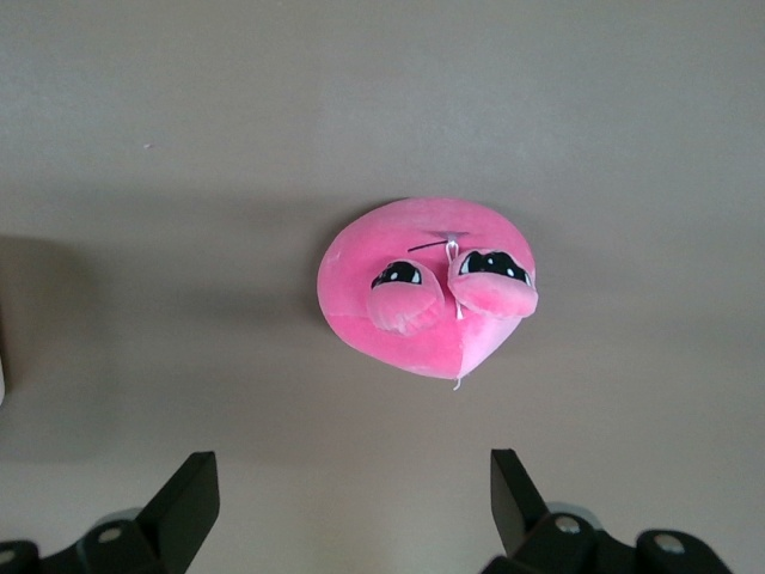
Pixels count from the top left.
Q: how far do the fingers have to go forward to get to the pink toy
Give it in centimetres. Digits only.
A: 13.2
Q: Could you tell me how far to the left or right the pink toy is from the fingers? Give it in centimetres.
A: 3.7 to the right
